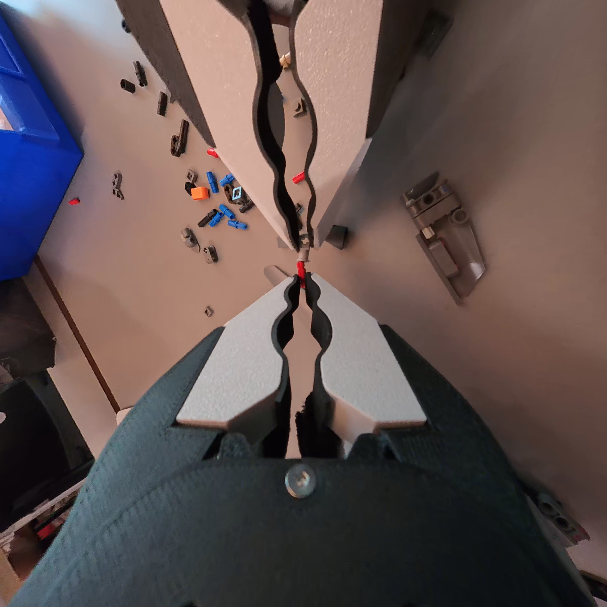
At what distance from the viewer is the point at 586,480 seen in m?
0.147

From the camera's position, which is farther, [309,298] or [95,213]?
[95,213]

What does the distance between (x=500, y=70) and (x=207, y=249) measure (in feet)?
0.689

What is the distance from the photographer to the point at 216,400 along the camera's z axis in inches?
2.69

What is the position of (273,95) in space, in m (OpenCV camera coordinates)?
(-0.014, -0.102, 0.125)

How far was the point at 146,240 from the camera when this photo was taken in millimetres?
258

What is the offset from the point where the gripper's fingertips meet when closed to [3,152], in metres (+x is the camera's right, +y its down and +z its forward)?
(-0.255, -0.113, 0.065)

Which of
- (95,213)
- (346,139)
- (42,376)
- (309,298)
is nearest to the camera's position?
(346,139)

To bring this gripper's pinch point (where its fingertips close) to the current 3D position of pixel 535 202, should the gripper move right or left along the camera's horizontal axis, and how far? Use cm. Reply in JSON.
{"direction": "right", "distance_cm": 11.6}

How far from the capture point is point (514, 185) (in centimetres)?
13.0

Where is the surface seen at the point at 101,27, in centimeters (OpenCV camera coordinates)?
(-17.0, -23.2, 21.4)

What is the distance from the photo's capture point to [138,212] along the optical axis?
252 millimetres

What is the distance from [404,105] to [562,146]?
3.06 inches

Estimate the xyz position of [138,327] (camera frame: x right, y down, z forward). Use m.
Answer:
(-0.195, 0.029, 0.301)

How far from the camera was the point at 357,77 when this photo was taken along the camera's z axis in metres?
0.081

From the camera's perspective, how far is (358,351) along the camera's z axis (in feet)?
0.274

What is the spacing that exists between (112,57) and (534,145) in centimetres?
32.1

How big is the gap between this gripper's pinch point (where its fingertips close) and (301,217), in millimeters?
55

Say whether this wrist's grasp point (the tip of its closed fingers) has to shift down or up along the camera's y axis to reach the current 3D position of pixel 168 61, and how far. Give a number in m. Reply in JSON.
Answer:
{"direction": "up", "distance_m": 0.064}

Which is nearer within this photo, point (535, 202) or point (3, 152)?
point (535, 202)

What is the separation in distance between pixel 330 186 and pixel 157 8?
7.4 centimetres

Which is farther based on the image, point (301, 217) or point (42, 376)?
point (42, 376)

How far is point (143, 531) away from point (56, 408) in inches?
50.97

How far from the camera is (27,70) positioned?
9.65 inches

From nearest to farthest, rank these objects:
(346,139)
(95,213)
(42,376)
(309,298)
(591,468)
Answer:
(346,139)
(309,298)
(591,468)
(95,213)
(42,376)

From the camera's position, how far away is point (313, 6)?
0.071 metres

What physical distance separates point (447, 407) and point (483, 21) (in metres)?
0.175
